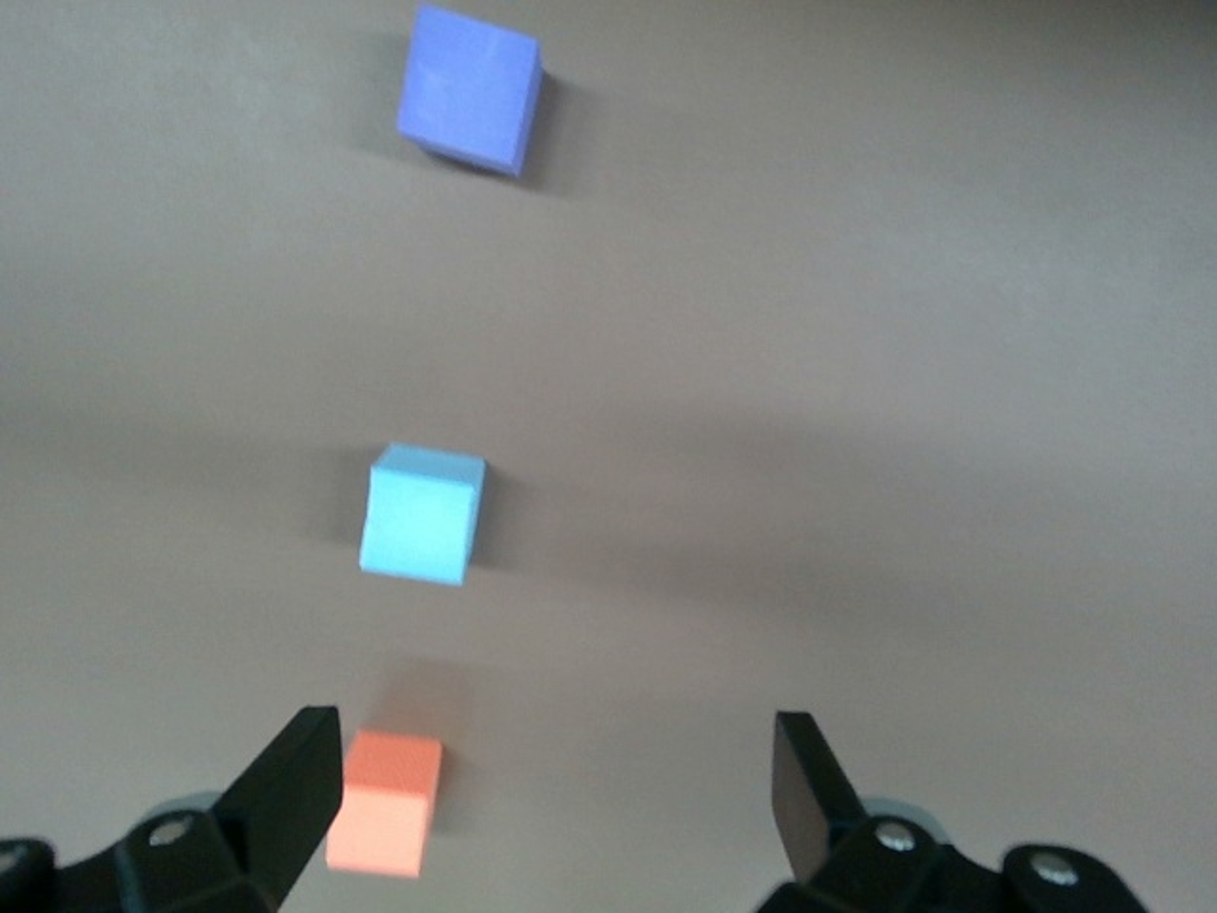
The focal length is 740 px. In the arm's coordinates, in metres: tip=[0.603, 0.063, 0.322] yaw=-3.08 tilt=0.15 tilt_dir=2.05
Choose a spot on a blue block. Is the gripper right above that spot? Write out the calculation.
Blue block: at (424, 493)
Spot straight below the gripper: (560, 428)
Gap right in the image ≈ -0.079 m
Gap up in the image ≈ -0.023 m
Image right, in the arm's axes = (cos(yaw), sin(yaw)) = (cos(-3.08), sin(-3.08)) = (-0.998, -0.062)
Image up, in the arm's axes = (-sin(yaw), cos(yaw)) = (0.062, -0.998)
Move = gap right × image right + gap up × image up = -0.079 × (-0.998, -0.062) + (-0.023) × (0.062, -0.998) = (0.077, 0.028) m
Target = tip + move = (0.603, 0.063) + (0.077, 0.028) = (0.680, 0.091) m
Length of the move = √(0.077² + 0.028²) = 0.082 m
Lined up (within 0.02 m)? 0.082 ≥ 0.02, so no
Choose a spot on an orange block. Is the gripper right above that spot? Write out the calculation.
Orange block: at (390, 771)
Spot straight below the gripper: (560, 428)
Gap right in the image ≈ -0.122 m
Gap up in the image ≈ -0.227 m
Image right, in the arm's axes = (cos(yaw), sin(yaw)) = (cos(-3.08), sin(-3.08)) = (-0.998, -0.062)
Image up, in the arm's axes = (-sin(yaw), cos(yaw)) = (0.062, -0.998)
Move = gap right × image right + gap up × image up = -0.122 × (-0.998, -0.062) + (-0.227) × (0.062, -0.998) = (0.108, 0.234) m
Target = tip + move = (0.603, 0.063) + (0.108, 0.234) = (0.711, 0.297) m
Length of the move = √(0.108² + 0.234²) = 0.258 m
Lined up (within 0.02 m)? 0.258 ≥ 0.02, so no
